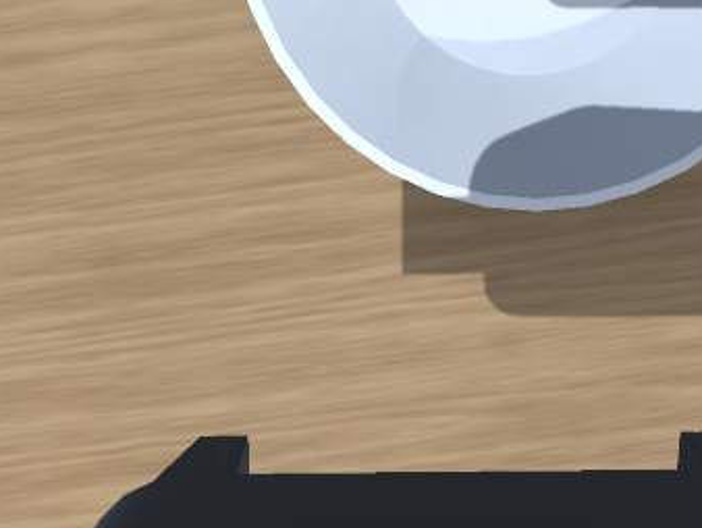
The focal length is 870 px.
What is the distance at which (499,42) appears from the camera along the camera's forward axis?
21.7 cm

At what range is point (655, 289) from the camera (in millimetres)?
235

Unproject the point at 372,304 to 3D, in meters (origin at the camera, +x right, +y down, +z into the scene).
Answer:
(0.006, 0.011, 0.236)

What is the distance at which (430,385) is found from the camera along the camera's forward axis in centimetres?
24.1

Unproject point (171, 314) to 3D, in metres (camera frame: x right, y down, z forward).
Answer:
(-0.049, 0.014, 0.237)

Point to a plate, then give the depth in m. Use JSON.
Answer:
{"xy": [541, 21], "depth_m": 0.216}

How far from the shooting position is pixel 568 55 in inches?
8.56

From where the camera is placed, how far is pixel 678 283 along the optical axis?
234 mm

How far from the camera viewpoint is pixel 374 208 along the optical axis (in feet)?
0.756

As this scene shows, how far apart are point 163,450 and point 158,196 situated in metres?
0.072

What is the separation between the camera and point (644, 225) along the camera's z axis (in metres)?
0.231

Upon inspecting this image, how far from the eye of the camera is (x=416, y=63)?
0.215 metres

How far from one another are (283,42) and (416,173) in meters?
0.043
